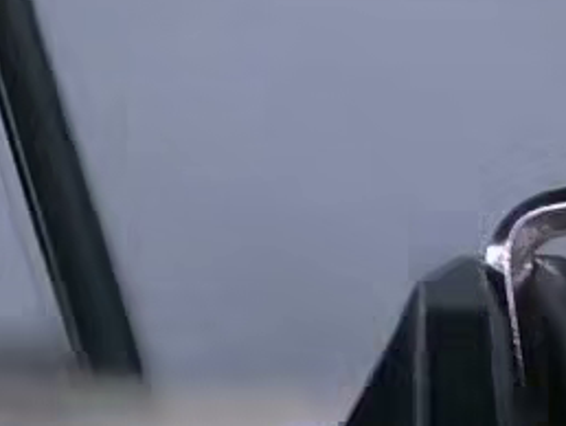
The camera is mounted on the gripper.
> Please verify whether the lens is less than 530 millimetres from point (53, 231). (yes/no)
no
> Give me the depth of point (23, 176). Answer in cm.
about 87.8 centimetres
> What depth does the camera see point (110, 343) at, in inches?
about 34.9 inches
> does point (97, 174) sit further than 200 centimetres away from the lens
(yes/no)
no
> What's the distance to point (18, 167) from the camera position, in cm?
about 87.3 centimetres
